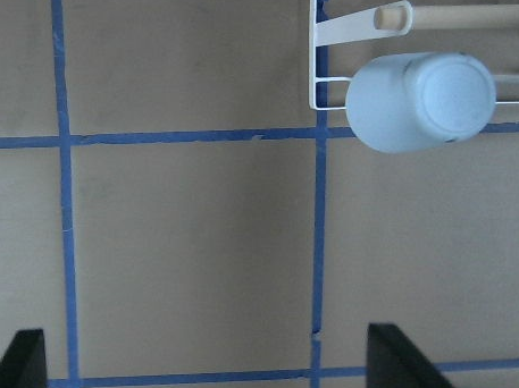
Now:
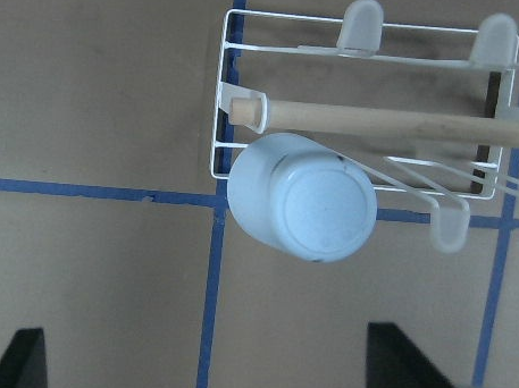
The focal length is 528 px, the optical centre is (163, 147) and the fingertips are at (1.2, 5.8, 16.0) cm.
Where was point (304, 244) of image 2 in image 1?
[442, 126]
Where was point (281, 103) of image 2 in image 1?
[418, 8]
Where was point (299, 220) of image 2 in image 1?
[436, 107]
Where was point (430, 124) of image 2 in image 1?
out of view
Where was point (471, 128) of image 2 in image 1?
out of view
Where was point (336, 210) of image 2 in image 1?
[464, 96]
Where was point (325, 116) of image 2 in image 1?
[457, 13]
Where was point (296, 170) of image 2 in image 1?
[427, 68]
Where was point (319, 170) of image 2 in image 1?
[446, 65]
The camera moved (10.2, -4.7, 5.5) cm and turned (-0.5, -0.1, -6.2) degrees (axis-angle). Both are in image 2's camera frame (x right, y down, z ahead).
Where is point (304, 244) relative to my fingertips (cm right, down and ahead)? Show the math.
Match in image 1: (442, 126)
Lens distortion: small
Corrected for the turn = (442, 126) rotated by (0.5, 0.1, 6.2) degrees = (444, 152)
Shift in x = 444 − 304 = 140 px
Pixels from centre = 444 − 163 = 281 px
Depth = (focal length × move right − pixels from centre × move ahead) / shift = (528 × 10.2 − 281 × 5.5) / 140 = (5385.6 − 1545.5) / 140 = 3840.1 / 140 = 27.4 cm
Right of the camera = (x − centre x) × depth / focal length = (304 − 163) × 27.4 / 528 = 7.3 cm
Down from the camera = (y − centre y) × depth / focal length = (244 − 147) × 27.4 / 528 = 5.0 cm
Offset = (right, down, depth) − fingertips = (7.3, 5.0, 27.4) − (1.2, 5.8, 16.0) = (6.1, -0.8, 11.4) cm
If I closed now, would that point be between the fingertips? no
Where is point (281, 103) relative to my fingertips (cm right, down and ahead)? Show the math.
Match in image 1: (418, 8)
Lens distortion: small
Corrected for the turn = (418, 8) rotated by (0.5, 0.1, 6.2) degrees = (433, 31)
Shift in x = 433 − 281 = 152 px
Pixels from centre = 433 − 163 = 270 px
Depth = (focal length × move right − pixels from centre × move ahead) / shift = (528 × 10.2 − 270 × 5.5) / 152 = (5385.6 − 1485) / 152 = 3900.6 / 152 = 25.7 cm
Right of the camera = (x − centre x) × depth / focal length = (281 − 163) × 25.7 / 528 = 5.7 cm
Down from the camera = (y − centre y) × depth / focal length = (103 − 147) × 25.7 / 528 = -2.1 cm
Offset = (right, down, depth) − fingertips = (5.7, -2.1, 25.7) − (1.2, 5.8, 16.0) = (4.5, -7.9, 9.7) cm
If I closed now, would that point be between the fingertips? no
